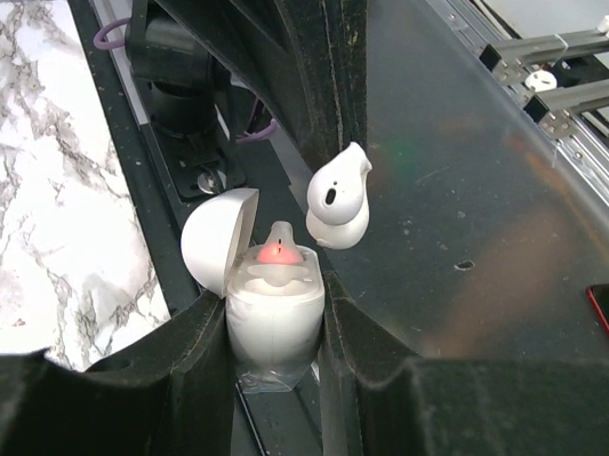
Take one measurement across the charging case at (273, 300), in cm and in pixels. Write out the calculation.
Actual size ≈ 4.5 cm
Endpoints: (217, 196), (307, 363)
Size in the image = √((307 - 217)² + (363 - 196)²) = 190 px
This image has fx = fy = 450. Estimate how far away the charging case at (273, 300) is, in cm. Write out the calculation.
Depth = focal length · actual size / size in the image = 450 · 4.5 / 190 = 10.7 cm
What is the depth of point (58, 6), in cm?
54.8
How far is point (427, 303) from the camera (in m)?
0.43
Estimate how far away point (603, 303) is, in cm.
47.1
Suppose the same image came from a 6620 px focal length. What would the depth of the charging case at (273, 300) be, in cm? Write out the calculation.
Depth = focal length · actual size / size in the image = 6620 · 4.5 / 190 = 156.8 cm
